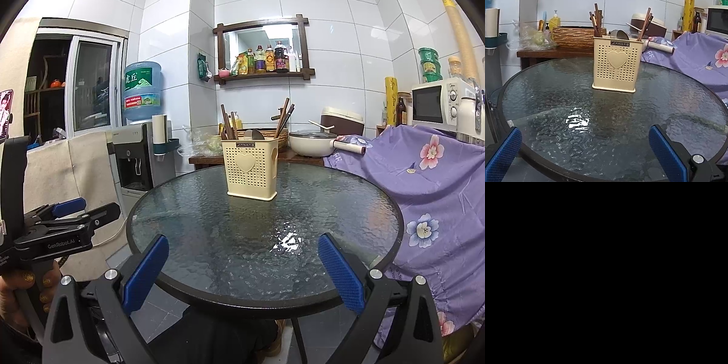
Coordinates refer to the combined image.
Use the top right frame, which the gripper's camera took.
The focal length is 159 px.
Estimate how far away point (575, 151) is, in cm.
24.8
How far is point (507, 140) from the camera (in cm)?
8.6
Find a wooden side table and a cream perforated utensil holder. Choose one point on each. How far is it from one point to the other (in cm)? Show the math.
Wooden side table: at (544, 54), depth ~ 96.3 cm
Cream perforated utensil holder: at (615, 65), depth ~ 44.4 cm
Offset in the image plane ~ 36.2 cm
Depth offset = 96.3 - 44.4 = 51.9 cm
Total distance = sqrt(offset in the image plane**2 + depth offset**2) = sqrt(36.2**2 + 51.9**2) = 63.3 cm
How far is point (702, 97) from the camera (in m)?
0.444
